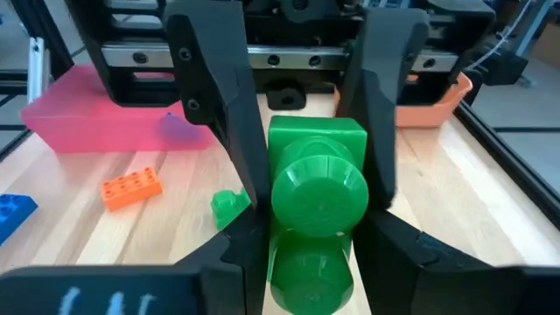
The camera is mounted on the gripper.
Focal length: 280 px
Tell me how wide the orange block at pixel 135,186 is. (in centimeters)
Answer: Approximately 3.6cm.
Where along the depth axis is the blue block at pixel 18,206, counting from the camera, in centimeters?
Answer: Approximately 31.3cm.
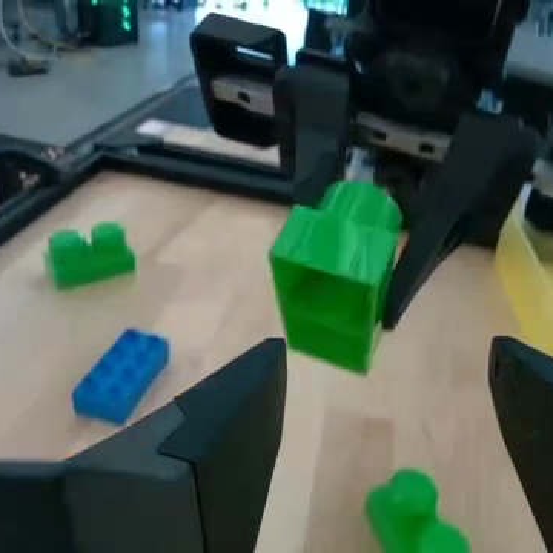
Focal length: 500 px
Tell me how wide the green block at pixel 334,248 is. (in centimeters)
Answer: Approximately 3.3cm.
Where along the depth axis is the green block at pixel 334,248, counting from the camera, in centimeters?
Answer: Approximately 13.9cm.
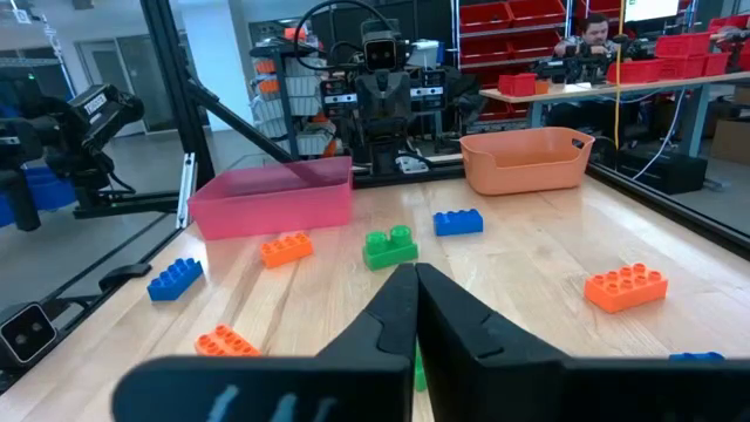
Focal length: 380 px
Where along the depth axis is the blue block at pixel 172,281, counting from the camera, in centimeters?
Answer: Approximately 43.3cm.
